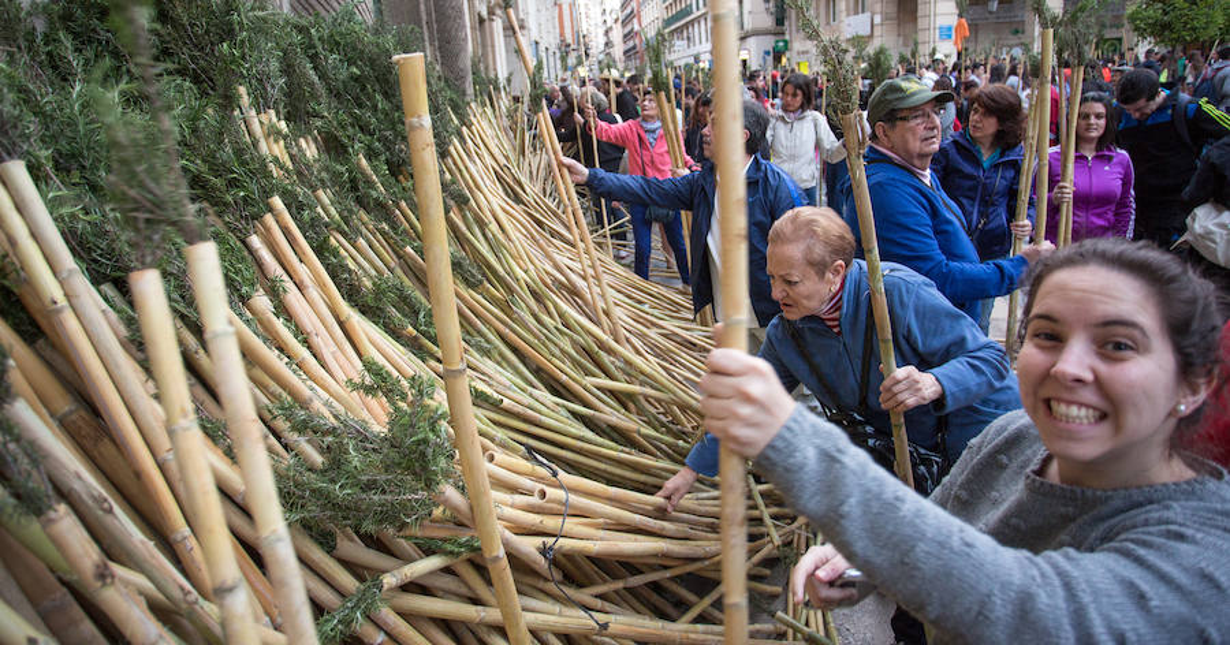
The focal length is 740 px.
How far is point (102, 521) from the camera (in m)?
0.955
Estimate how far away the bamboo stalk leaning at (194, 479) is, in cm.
72.5
